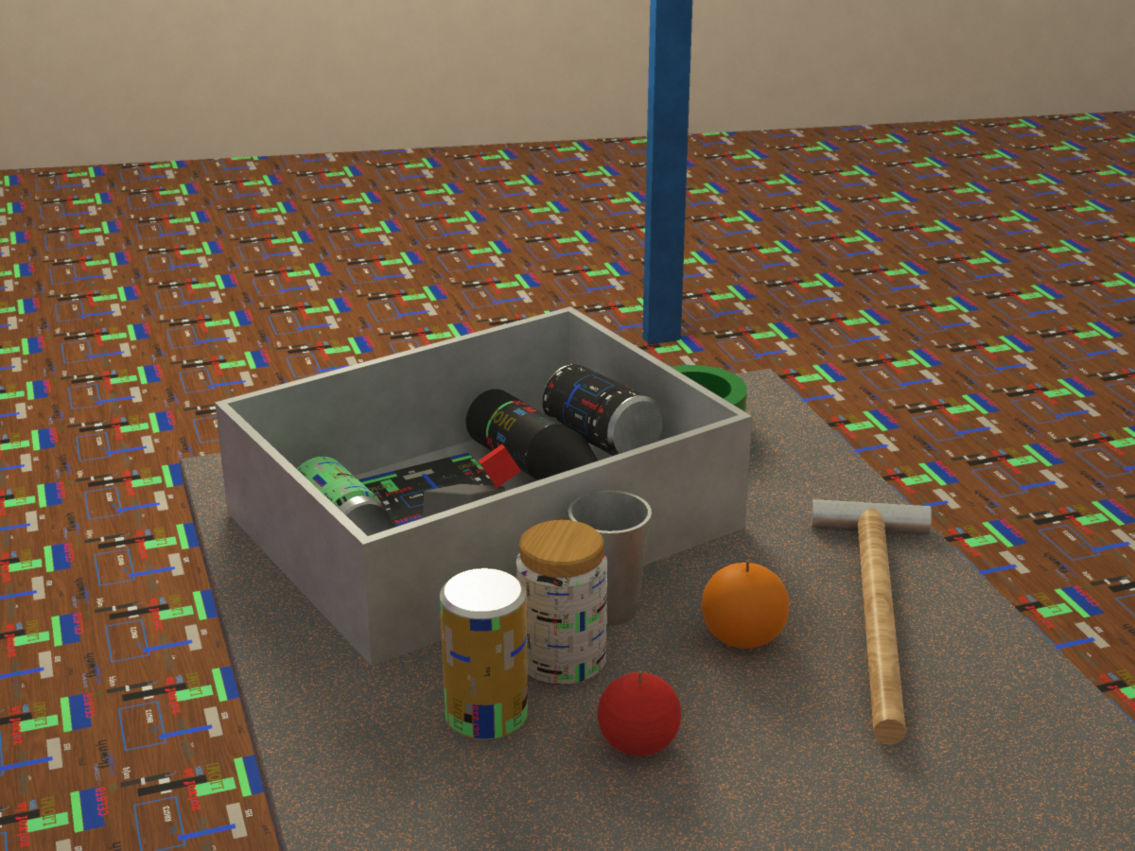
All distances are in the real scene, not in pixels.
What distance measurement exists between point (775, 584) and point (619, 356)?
373 millimetres

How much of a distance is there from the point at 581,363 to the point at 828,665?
1.600ft

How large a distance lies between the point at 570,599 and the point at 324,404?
41.0cm

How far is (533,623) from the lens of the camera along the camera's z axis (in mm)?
1326

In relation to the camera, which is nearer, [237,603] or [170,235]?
[237,603]

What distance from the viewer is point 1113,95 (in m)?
5.030

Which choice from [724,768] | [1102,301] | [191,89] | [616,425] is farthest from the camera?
[191,89]

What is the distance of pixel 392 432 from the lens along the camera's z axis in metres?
1.660

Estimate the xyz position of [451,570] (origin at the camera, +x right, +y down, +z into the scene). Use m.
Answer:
(-0.097, 0.122, 1.384)

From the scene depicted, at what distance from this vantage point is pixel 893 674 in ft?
4.349

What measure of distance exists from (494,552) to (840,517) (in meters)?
0.354

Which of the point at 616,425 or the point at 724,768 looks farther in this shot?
the point at 616,425

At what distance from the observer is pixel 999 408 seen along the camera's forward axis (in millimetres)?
3302

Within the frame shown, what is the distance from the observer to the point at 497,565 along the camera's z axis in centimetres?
141.1

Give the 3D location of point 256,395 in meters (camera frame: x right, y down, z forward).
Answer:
(-0.293, -0.028, 1.554)

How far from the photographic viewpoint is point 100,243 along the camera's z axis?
409.3 cm

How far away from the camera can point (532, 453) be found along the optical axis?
5.216ft

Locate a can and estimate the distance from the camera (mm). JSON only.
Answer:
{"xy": [484, 653], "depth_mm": 1246}
